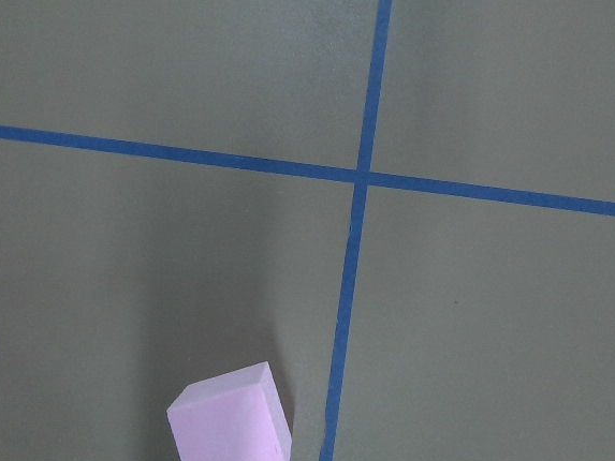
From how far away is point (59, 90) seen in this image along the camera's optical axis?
0.38 metres

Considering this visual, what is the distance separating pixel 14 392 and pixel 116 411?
79 millimetres

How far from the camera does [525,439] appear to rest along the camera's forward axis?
366 millimetres

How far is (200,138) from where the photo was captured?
0.38 metres

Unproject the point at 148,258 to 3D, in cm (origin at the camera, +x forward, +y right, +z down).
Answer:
(37.3, -12.0, 2.2)

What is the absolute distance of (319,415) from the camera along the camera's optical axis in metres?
0.37

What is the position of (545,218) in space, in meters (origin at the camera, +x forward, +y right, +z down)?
(0.372, 0.178, -0.009)

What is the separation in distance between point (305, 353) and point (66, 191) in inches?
8.65

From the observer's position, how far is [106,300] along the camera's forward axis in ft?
1.22

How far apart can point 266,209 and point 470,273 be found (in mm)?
160

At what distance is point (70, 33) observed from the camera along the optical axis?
1.247 ft

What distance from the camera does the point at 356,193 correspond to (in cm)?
37.4

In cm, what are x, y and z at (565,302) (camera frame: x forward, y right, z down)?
(37.0, 19.2, 5.4)

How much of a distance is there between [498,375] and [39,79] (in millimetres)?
414

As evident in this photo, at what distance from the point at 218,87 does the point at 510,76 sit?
220mm

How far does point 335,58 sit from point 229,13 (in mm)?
88

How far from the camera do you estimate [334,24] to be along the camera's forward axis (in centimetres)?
37.8

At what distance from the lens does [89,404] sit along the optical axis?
369 mm
